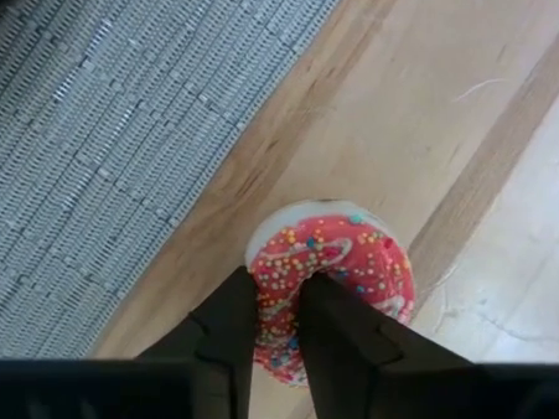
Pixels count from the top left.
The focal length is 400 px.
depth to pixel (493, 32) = 0.11 m
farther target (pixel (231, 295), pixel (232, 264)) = Pixel (232, 264)
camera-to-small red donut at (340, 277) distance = 0.10 m
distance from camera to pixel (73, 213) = 0.10 m
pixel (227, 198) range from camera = 0.11 m
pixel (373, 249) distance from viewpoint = 0.10 m
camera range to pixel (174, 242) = 0.11 m
